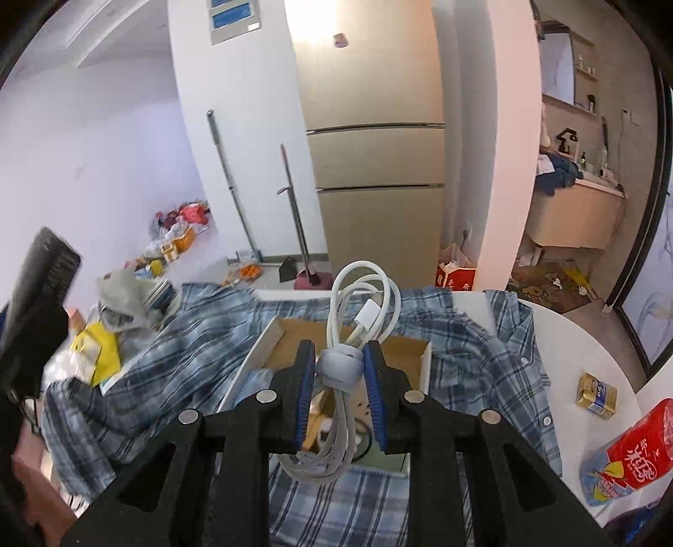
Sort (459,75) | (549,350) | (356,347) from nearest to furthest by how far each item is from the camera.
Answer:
(356,347), (549,350), (459,75)

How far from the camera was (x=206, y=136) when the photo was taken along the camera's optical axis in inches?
52.78

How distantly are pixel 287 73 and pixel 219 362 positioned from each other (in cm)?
146.0

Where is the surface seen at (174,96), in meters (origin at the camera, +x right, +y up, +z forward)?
(-2.016, 2.319, 2.139)

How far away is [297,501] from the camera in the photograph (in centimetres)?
21.7

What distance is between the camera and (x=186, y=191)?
9.187 ft

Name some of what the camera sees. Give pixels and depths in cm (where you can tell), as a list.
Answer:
- bundled white cable (358,320)
- plaid shirt (202,349): 38.5 cm

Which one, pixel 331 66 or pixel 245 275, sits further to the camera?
pixel 245 275

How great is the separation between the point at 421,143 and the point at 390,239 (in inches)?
17.49

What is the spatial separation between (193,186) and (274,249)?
2.008 meters

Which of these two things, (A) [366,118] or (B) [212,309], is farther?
(A) [366,118]

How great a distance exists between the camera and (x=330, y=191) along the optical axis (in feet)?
3.330

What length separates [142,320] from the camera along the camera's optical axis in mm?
408

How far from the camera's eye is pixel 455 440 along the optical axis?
0.202 ft

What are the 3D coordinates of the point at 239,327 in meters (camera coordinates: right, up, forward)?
(-0.175, -0.086, 0.445)

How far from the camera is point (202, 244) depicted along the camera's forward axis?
236.6cm

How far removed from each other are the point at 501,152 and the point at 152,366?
1.334 meters

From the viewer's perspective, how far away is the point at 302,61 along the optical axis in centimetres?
67.5
